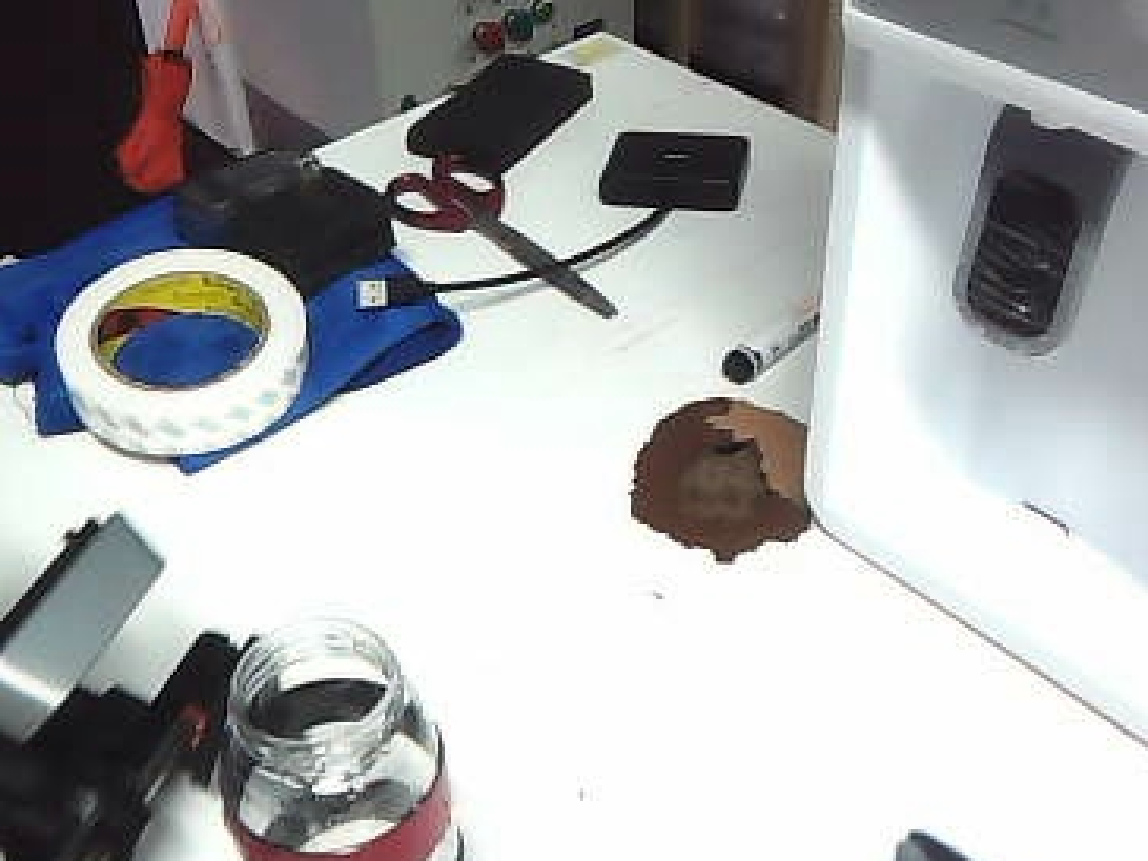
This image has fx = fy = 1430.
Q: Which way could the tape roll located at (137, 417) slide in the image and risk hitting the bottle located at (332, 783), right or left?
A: right
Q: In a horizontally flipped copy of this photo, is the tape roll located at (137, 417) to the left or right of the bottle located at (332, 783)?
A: right
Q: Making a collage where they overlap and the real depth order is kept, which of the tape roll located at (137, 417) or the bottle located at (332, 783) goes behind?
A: the tape roll
